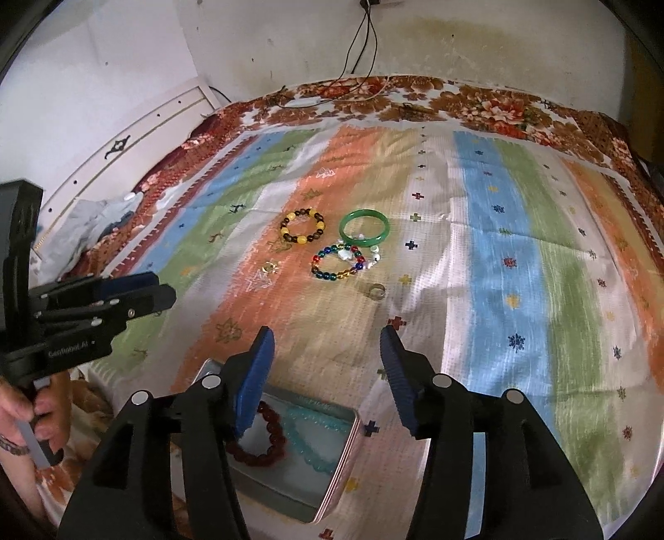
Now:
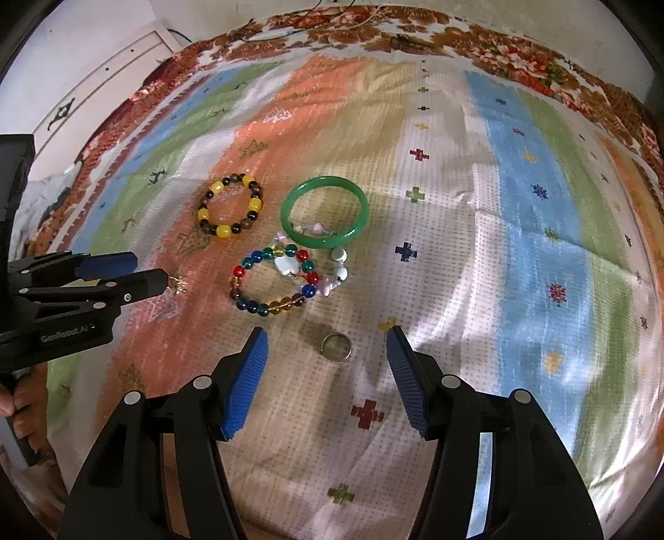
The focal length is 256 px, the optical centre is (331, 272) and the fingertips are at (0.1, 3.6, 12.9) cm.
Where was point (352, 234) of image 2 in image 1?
[381, 238]
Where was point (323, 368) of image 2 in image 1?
[369, 303]
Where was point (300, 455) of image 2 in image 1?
[359, 350]
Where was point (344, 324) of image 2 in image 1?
[380, 282]
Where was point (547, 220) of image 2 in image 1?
[501, 223]
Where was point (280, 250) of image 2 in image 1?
[341, 246]
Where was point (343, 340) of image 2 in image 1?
[380, 289]
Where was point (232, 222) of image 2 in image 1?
[306, 234]
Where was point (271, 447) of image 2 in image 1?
[340, 347]
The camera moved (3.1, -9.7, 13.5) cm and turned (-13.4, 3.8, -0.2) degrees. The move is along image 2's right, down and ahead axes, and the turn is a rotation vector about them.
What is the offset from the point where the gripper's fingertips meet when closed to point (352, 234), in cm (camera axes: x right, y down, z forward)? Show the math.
Match in image 1: (381, 238)
Lens distortion: small
With the camera's turn undone = (381, 238) rotated by (13.4, -3.8, 0.2) degrees = (366, 175)
Disparity in y = 175 - 234 = -59 px
Pixels from centre = 175 - 272 = -97 px
Depth = (focal length · move down - pixels from centre · move ahead) / disparity = (256 · (-9.7) - (-97) · 13.5) / (-59) = (-2483.2 - (-1309.5)) / (-59) = -1173.7 / (-59) = 19.9 cm
Right of the camera = (x - centre x) · depth / focal length = (352 - 331) · 19.9 / 256 = 1.6 cm
Down from the camera = (y - centre y) · depth / focal length = (234 - 272) · 19.9 / 256 = -3.0 cm
Offset = (right, down, depth) - fingertips = (1.6, -3.0, 19.9) - (0.1, 3.6, 12.9) = (1.5, -6.6, 7.0) cm
Between the fingers? no
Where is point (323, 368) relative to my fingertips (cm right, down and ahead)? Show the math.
Match in image 1: (369, 303)
Lens distortion: small
With the camera's turn undone = (369, 303) rotated by (13.4, -3.8, 0.2) degrees = (352, 243)
Disparity in y = 243 - 368 = -125 px
Pixels from centre = 243 - 272 = -29 px
Depth = (focal length · move down - pixels from centre · move ahead) / disparity = (256 · (-9.7) - (-29) · 13.5) / (-125) = (-2483.2 - (-391.5)) / (-125) = -2091.7 / (-125) = 16.7 cm
Right of the camera ≈ -0.6 cm
Down from the camera ≈ 6.6 cm
Offset = (right, down, depth) - fingertips = (-0.6, 6.6, 16.7) - (0.1, 3.6, 12.9) = (-0.7, 3.0, 3.8) cm
Between the fingers? no
